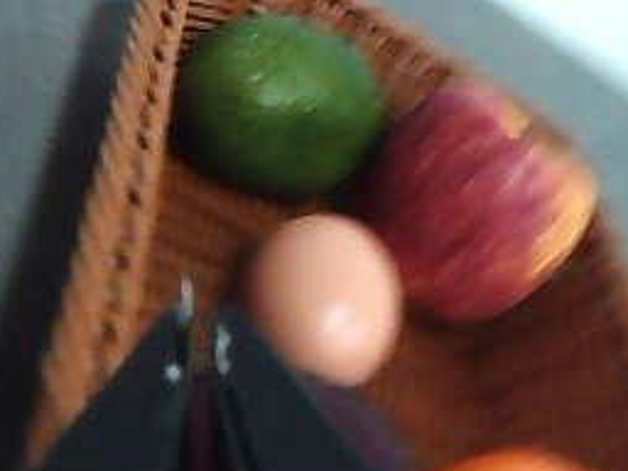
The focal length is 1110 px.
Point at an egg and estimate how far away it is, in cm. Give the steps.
Location: (325, 298)
Endpoints: (269, 237), (389, 357)
Span in pixels = sqrt((389 - 269)^2 + (357 - 237)^2) = 170 px
Real span ≈ 4.6 cm
Depth = focal length * real span / span in pixels = 1110 * 4.6 / 170 = 30.0 cm
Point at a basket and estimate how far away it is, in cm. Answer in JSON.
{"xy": [131, 199], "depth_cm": 24.9}
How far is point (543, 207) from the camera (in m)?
0.355
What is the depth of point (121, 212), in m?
0.243
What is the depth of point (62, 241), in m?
0.325
